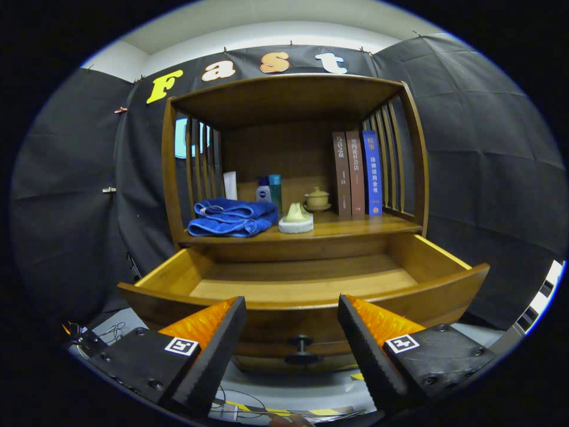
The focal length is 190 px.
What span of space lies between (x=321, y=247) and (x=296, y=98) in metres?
0.441

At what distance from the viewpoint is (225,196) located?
0.641 m

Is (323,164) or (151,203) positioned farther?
(151,203)

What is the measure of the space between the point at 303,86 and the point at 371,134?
24.0 centimetres

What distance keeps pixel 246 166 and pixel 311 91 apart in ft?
1.304

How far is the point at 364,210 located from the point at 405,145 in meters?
0.684

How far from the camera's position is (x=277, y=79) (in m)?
0.304

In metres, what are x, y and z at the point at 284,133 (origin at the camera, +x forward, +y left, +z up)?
(0.653, 0.001, 0.337)

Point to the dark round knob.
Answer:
[300,343]

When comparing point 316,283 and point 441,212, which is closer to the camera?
point 316,283

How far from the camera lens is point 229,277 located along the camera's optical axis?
16.49 inches

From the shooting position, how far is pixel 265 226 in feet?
1.403

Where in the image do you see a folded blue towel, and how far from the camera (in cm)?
(233, 218), 41.4 cm

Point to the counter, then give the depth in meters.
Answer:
(358, 226), 0.392 meters

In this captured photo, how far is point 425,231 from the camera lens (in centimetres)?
32.2

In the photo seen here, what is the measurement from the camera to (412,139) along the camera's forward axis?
318mm

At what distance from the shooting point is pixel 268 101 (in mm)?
428

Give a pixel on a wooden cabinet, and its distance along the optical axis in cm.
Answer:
(293, 178), 68.0 cm

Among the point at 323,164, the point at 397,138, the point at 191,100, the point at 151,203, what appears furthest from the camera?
the point at 151,203

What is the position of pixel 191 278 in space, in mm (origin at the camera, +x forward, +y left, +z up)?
(365, 205, -159)

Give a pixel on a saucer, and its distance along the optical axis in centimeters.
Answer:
[317, 209], 59.6 centimeters

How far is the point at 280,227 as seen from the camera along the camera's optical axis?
0.403 meters
